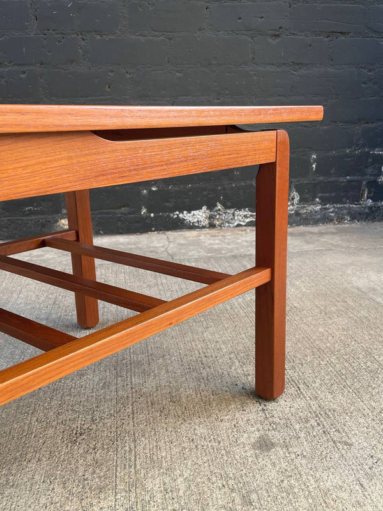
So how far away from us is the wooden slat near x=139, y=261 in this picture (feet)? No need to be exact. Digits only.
5
